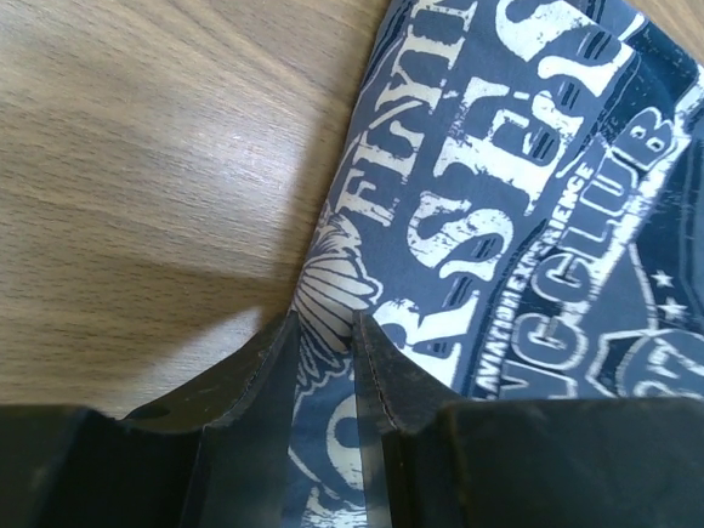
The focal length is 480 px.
Compute the depth of pixel (125, 404) in camera coordinates. Roughly is fine. By my estimate, pixel (125, 404) is 14 centimeters from the camera.
Give me the range from the camera to pixel (96, 291). Roughly is fine. From where the picture was taken, pixel (96, 291) is about 13 centimeters away.
From pixel (454, 234), how far is pixel (637, 484)? Roughly is fine. Measured in 3D, the distance from pixel (454, 234) to pixel (637, 484) is 12 centimeters.
From pixel (345, 198), how far is pixel (96, 239)? Roughly is fine. As the crow flies, pixel (345, 198) to pixel (96, 239) is 7 centimeters.
Measure how far pixel (125, 404) and pixel (96, 291) are from each other. Roughly is fine. The real-world distance between pixel (125, 404) and pixel (96, 291) is approximately 4 centimeters.
Would pixel (96, 239) be farther from the viewpoint than pixel (454, 234)? Write 1 for yes and 0 for no. 0
pixel (637, 484) or pixel (345, 198) nearer to camera Between pixel (637, 484) and pixel (345, 198), the one closer to the camera is pixel (637, 484).
